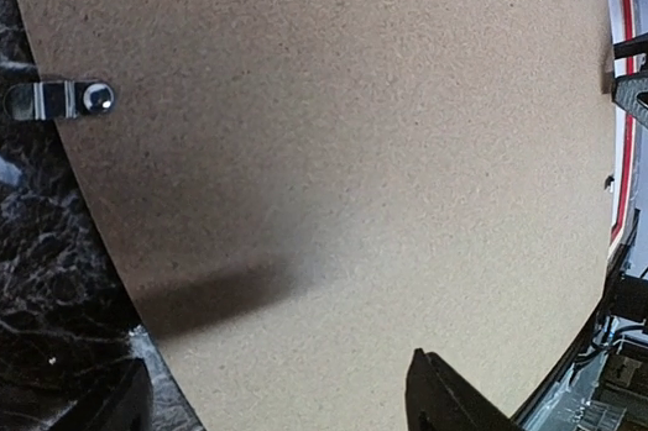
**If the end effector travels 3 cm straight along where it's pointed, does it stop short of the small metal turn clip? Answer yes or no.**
No

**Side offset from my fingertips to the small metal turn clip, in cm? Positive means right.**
-4.8

